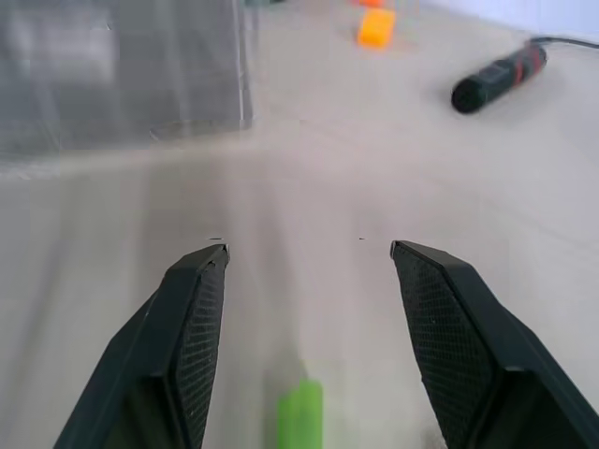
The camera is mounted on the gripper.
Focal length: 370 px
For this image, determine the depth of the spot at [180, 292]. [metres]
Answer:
About 0.070 metres.
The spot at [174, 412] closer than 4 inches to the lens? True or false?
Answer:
True.
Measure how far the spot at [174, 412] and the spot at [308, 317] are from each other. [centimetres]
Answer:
About 14.1 centimetres.
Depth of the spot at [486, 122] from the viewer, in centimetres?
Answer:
About 35.4 centimetres.
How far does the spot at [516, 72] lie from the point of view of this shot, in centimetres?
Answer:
About 38.6 centimetres.
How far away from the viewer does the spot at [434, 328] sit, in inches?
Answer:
About 3.0 inches.
